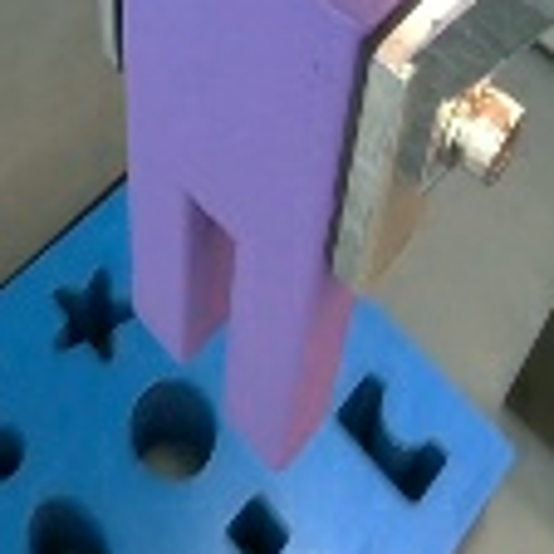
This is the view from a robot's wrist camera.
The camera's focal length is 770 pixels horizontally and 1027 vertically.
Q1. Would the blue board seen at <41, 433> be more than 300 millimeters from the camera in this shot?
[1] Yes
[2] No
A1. 1

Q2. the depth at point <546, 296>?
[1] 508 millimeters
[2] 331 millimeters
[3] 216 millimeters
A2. 1

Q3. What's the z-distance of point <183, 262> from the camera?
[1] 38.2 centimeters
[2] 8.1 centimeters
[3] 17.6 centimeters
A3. 3

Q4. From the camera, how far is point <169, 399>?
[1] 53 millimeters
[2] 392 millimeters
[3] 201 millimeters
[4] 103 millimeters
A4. 2

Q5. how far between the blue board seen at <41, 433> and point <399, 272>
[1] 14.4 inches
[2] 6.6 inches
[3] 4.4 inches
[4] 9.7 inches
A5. 4

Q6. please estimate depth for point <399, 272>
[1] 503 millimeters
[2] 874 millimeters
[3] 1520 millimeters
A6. 1

